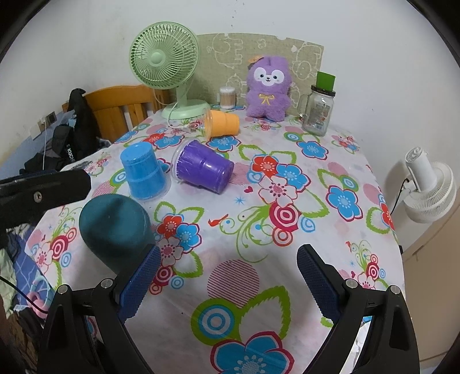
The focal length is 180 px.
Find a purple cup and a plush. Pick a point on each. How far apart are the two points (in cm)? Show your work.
Purple cup: pixel (197, 165), depth ≈ 25.1 cm
Plush: pixel (269, 79), depth ≈ 43.1 cm
Difference in the image plane ≈ 34.4 cm
Depth difference = 43.1 − 25.1 = 18.0 cm
Distance = √(difference in the image plane² + depth difference²) = √(34.4² + 18.0²) = 38.8 cm
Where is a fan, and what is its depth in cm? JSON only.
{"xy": [165, 51], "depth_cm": 32.2}
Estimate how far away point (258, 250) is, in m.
0.216
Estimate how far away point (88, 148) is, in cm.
73.7
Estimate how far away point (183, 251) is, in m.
0.214
